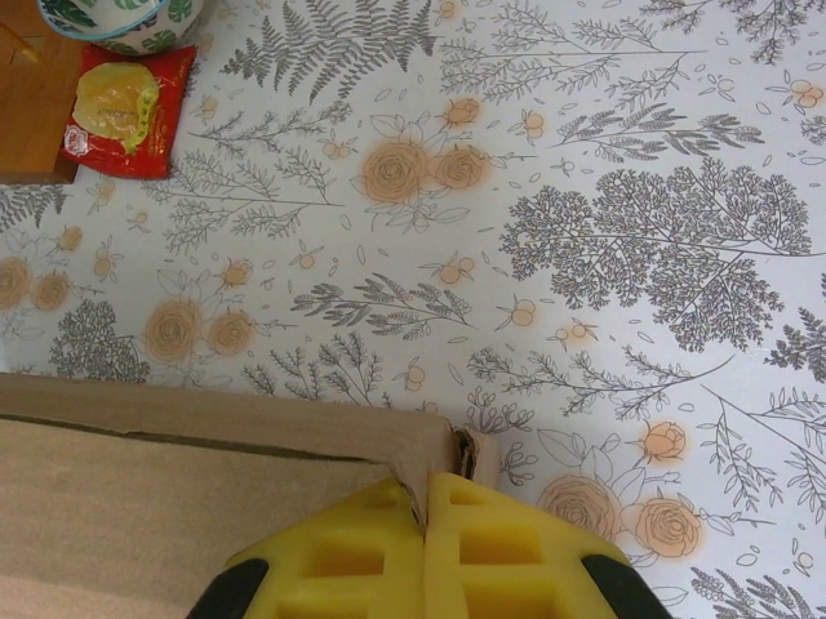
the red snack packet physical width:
2.8 inches
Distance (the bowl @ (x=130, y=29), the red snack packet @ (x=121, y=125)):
2.5 inches
